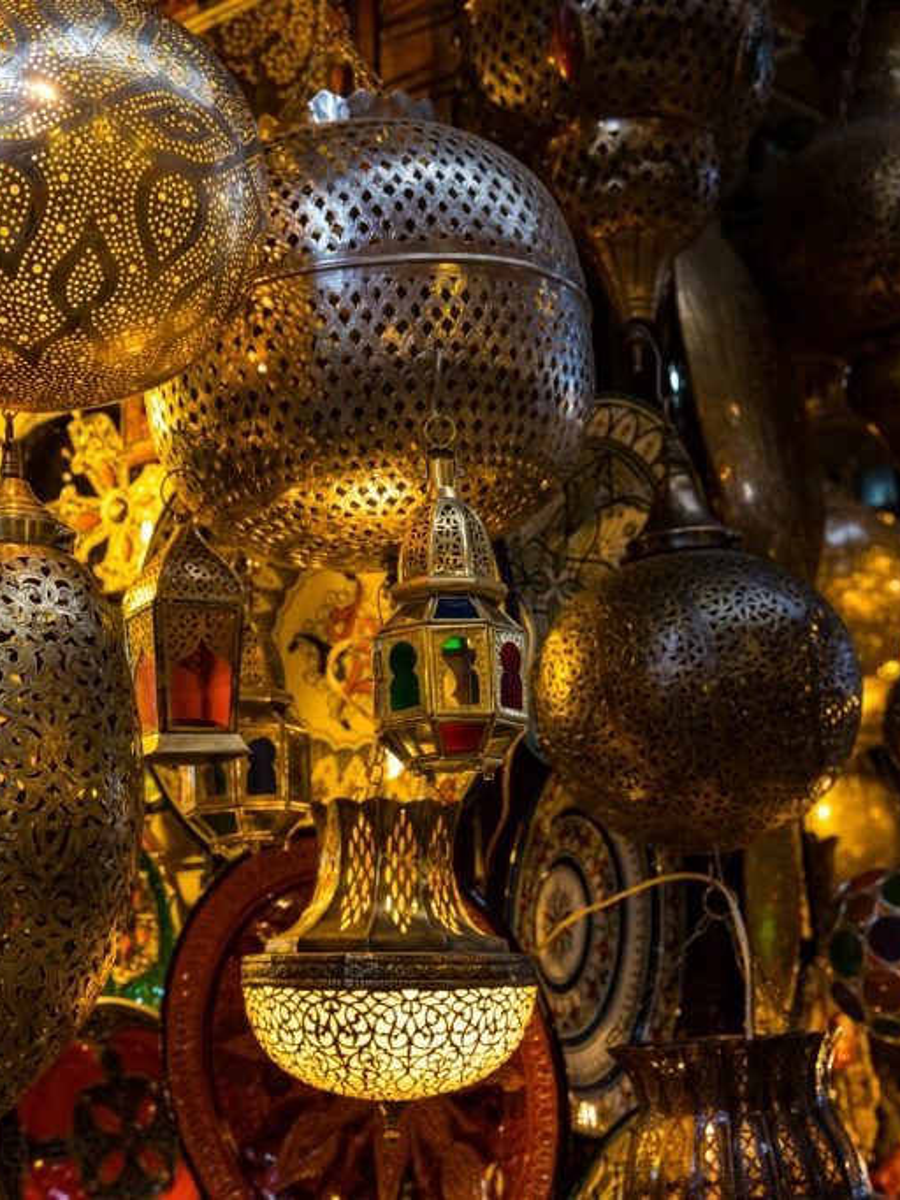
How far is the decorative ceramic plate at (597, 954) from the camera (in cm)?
143.9
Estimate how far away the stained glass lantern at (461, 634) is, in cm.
85.2
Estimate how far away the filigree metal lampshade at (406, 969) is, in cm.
94.1
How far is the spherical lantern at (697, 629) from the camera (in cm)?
119.7
